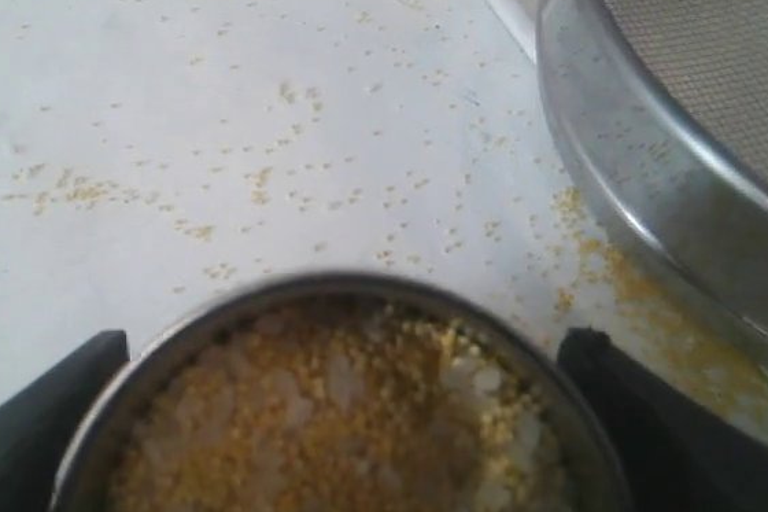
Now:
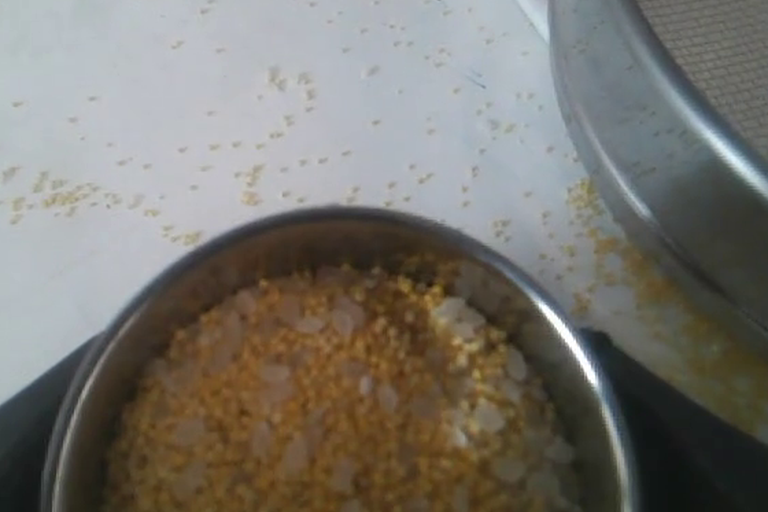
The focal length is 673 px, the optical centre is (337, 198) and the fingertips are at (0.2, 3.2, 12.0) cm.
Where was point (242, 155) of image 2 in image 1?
[252, 159]
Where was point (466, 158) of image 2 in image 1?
[460, 166]
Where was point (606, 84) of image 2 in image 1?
[590, 101]
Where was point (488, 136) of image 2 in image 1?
[481, 148]
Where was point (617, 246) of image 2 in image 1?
[600, 247]
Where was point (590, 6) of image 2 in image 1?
[573, 32]
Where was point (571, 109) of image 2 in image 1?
[558, 124]
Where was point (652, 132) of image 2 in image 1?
[636, 144]
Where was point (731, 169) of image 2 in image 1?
[713, 172]
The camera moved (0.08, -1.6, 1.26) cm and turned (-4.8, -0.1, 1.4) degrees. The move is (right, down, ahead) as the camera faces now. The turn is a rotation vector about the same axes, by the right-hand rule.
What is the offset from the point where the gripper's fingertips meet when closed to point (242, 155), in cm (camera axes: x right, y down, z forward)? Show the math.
Same point in image 1: (252, 159)
Lens distortion: small
Corrected for the turn = (252, 159) rotated by (4.8, 0.1, -1.4) degrees = (251, 104)
Shift in y = 104 - 155 = -51 px
Pixels from centre = 104 - 198 = -94 px
Depth = (focal length * move down - pixels from centre * move ahead) / shift = (673 * (-1.6) - (-94) * 1.26) / (-51) = (-1076.8 - (-118.44)) / (-51) = -958.36 / (-51) = 18.8 cm
Right of the camera = (x - centre x) * depth / focal length = (242 - 337) * 18.8 / 673 = -2.7 cm
Down from the camera = (y - centre y) * depth / focal length = (155 - 198) * 18.8 / 673 = -1.2 cm
From the fingertips = (right, down, depth) - fingertips = (-2.7, -1.2, 18.8) - (0.2, 3.2, 12.0) = (-2.9, -4.4, 6.8) cm
Would the fingertips close on that exact spot? no
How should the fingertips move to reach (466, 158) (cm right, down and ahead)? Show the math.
Same point in image 1: (460, 166)
Lens distortion: small
Corrected for the turn = (460, 166) rotated by (4.8, 0.1, -1.4) degrees = (461, 106)
Shift in y = 106 - 158 = -52 px
Pixels from centre = 106 - 198 = -92 px
Depth = (focal length * move down - pixels from centre * move ahead) / shift = (673 * (-1.6) - (-92) * 1.26) / (-52) = (-1076.8 - (-115.92)) / (-52) = -960.88 / (-52) = 18.5 cm
Right of the camera = (x - centre x) * depth / focal length = (466 - 337) * 18.5 / 673 = 3.5 cm
Down from the camera = (y - centre y) * depth / focal length = (158 - 198) * 18.5 / 673 = -1.1 cm
From the fingertips = (right, down, depth) - fingertips = (3.5, -1.1, 18.5) - (0.2, 3.2, 12.0) = (3.3, -4.3, 6.5) cm
Would the fingertips close on that exact spot? no
